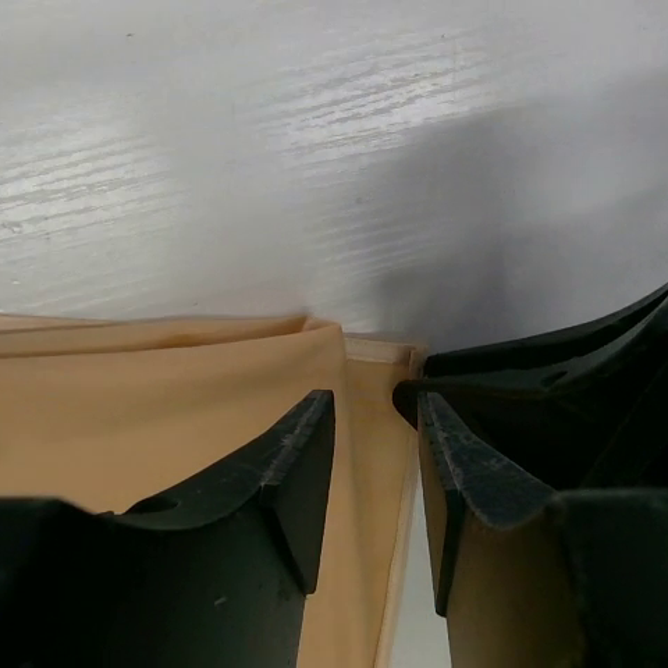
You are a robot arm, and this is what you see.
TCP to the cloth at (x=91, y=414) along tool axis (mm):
17
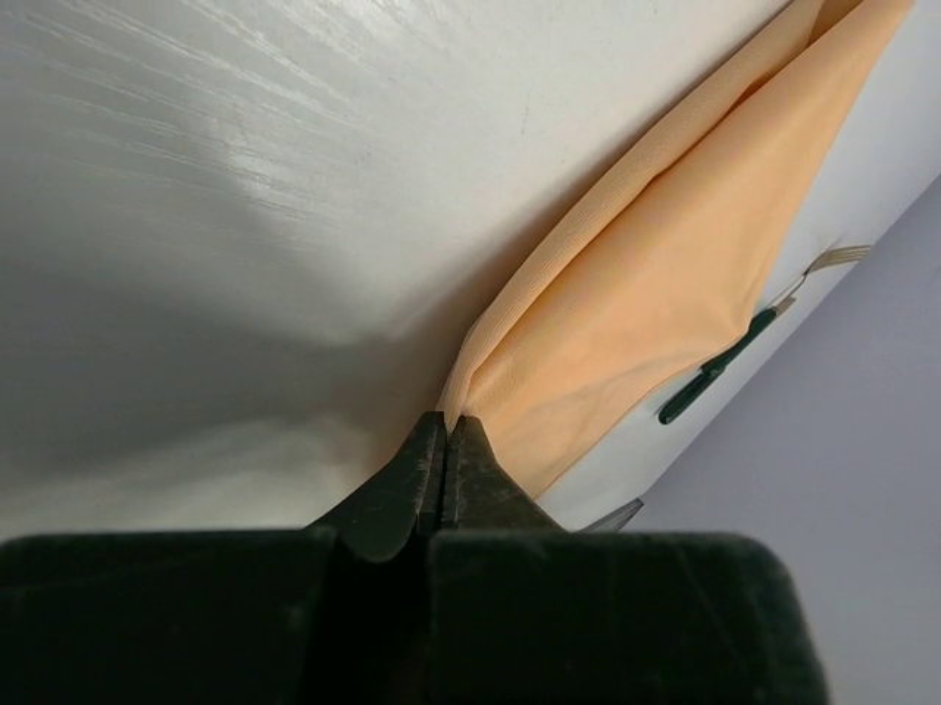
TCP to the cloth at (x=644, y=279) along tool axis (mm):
59
